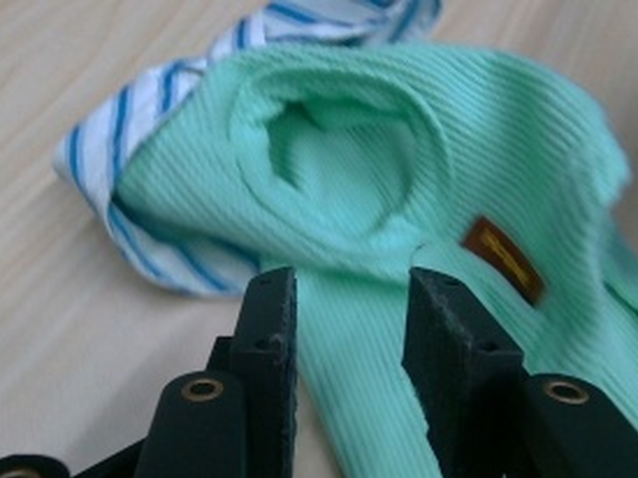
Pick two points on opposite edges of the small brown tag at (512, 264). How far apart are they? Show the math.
Actual size ≈ 2.9 cm
Opposite edges: (472, 229), (544, 291)
Apparent size = sqrt((544 - 472)^2 + (291 - 229)^2) = 95 px
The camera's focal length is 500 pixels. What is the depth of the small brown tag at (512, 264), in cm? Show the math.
Depth = focal length * actual size / apparent size = 500 * 2.9 / 95 = 15.3 cm
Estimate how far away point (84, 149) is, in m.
0.15
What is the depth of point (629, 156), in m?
0.20
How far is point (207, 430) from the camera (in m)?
0.06
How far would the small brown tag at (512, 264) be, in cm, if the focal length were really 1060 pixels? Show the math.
Depth = focal length * actual size / apparent size = 1060 * 2.9 / 95 = 32.4 cm
